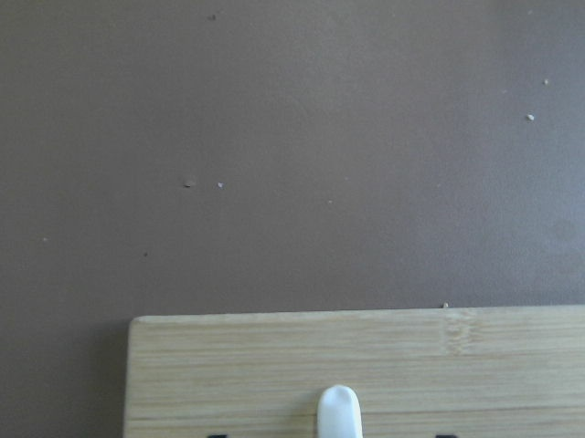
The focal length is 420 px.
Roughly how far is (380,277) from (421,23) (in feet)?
0.474

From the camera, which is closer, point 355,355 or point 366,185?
point 355,355

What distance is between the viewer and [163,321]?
0.610ft

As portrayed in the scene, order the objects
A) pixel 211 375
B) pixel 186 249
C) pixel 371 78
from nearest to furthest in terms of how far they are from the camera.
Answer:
pixel 211 375 < pixel 186 249 < pixel 371 78

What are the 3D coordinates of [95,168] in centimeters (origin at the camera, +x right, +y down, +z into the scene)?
(-10.1, -2.5, 21.5)

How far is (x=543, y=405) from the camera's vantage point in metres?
0.182

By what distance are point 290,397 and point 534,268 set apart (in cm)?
13.6

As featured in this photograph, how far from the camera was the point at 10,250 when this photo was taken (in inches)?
8.10

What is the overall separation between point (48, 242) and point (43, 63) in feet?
0.319

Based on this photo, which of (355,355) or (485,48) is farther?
(485,48)

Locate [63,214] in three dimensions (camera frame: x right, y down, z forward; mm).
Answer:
(-114, -1, 210)

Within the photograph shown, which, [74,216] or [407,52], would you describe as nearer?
[74,216]

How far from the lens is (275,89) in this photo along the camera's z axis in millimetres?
226

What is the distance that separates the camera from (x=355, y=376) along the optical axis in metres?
0.183

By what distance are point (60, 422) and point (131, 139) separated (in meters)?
0.138

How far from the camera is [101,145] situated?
0.217 m

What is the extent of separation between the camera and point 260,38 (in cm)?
23.1

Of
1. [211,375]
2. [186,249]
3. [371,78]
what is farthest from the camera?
[371,78]

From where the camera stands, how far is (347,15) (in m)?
0.236

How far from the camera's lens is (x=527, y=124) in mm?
227

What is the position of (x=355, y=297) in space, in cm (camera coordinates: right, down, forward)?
(3.0, 3.9, 20.6)

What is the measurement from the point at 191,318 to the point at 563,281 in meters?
0.182

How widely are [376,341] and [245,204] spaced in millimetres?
91
